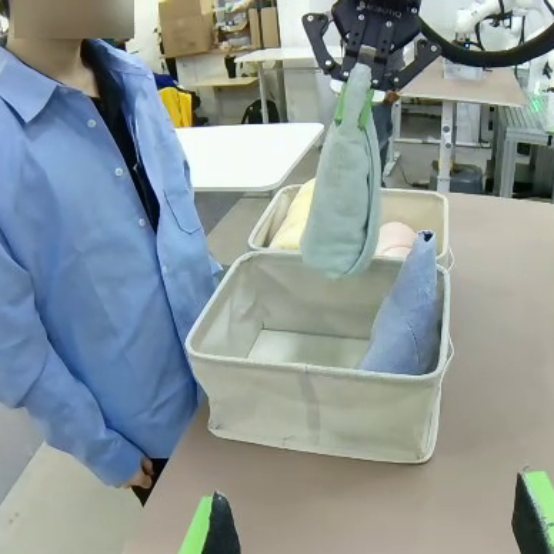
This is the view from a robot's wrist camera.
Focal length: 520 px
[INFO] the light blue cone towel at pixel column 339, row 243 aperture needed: 2.3 in
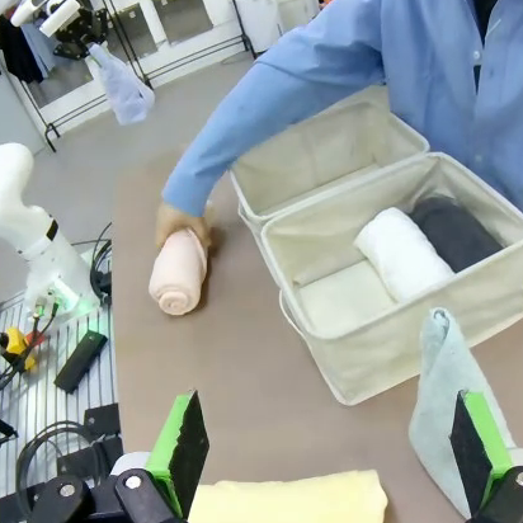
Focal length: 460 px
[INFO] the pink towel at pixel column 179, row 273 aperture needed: 3.2 in
